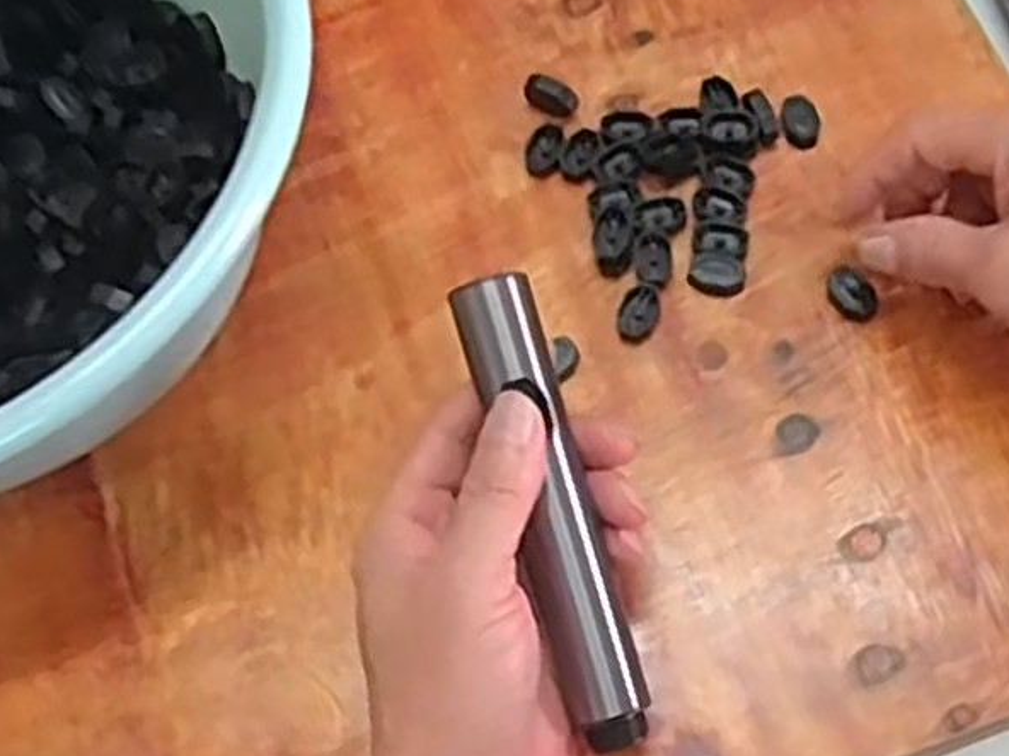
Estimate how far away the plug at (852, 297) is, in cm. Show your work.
Endpoints: (853, 266), (853, 323)
True size ≈ 2.1 cm
Size in pixels = 323 - 266 = 57 px
Focal length ≈ 1200 px
Depth = focal length · true size / size in pixels = 1200 · 2.1 / 57 = 44.2 cm
